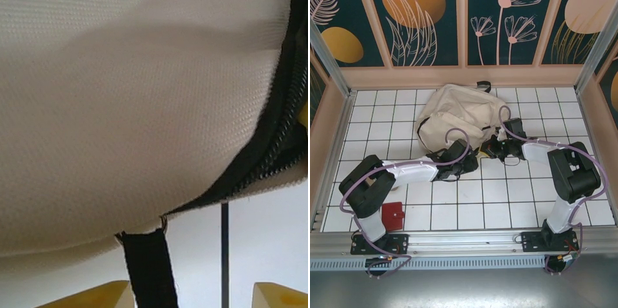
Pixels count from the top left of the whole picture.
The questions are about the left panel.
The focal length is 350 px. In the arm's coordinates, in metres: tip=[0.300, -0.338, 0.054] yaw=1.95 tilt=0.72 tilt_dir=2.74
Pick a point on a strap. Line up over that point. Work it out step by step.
Strap: at (151, 302)
Spot straight below the gripper: (133, 264)
Error right in the image ≈ -0.013 m, ignoring height (the point only appears right of the landing spot because of the viewpoint)
Error up in the image ≈ 0.002 m
Image right, in the arm's axes = (cos(yaw), sin(yaw)) = (cos(1.95), sin(1.95)) = (-0.370, 0.929)
Image up, in the arm's axes = (-sin(yaw), cos(yaw)) = (-0.929, -0.370)
Move = error right · image right + error up · image up = -0.013 · (-0.370, 0.929) + 0.002 · (-0.929, -0.370) = (0.003, -0.013) m
New position = tip + move = (0.300, -0.338) + (0.003, -0.013) = (0.303, -0.351) m
Length of the move = √(0.003² + (-0.013)²) = 0.013 m
Lined up to begin with (within 0.02 m)? 0.013 < 0.02, so yes
